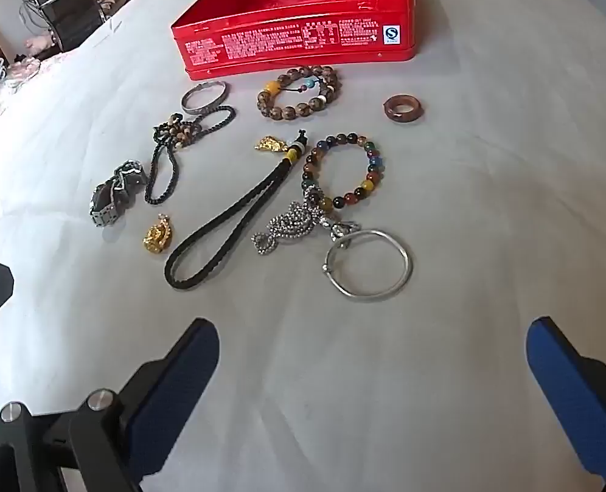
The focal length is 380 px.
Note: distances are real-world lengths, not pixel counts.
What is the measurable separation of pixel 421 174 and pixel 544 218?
0.089 metres

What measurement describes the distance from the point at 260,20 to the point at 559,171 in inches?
11.48

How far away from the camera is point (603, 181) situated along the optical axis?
20.4 cm

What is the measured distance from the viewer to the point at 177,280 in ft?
0.772

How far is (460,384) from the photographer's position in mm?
165

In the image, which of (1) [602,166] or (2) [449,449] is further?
(1) [602,166]

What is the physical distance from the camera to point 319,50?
325 millimetres

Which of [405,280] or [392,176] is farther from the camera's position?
[392,176]

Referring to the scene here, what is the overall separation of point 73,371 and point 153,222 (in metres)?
0.127

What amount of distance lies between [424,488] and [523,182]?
0.201 m

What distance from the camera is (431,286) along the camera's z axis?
19.7 cm

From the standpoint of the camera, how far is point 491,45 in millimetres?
315

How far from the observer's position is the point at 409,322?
7.44 inches

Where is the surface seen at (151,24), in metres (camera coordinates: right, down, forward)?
(-0.286, -0.372, 0.533)

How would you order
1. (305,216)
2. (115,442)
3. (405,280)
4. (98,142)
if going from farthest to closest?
1. (98,142)
2. (305,216)
3. (405,280)
4. (115,442)

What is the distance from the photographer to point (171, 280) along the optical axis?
23.3cm

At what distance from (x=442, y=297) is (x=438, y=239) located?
38 millimetres

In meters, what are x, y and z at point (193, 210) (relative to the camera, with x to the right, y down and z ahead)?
(-0.081, -0.024, 0.265)

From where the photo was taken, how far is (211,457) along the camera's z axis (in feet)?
0.559

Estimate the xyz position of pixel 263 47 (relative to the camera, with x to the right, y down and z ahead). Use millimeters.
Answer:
(-46, -193, 331)

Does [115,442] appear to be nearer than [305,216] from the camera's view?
Yes

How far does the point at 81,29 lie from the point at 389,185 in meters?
2.659

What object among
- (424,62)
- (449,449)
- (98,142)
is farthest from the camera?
(98,142)
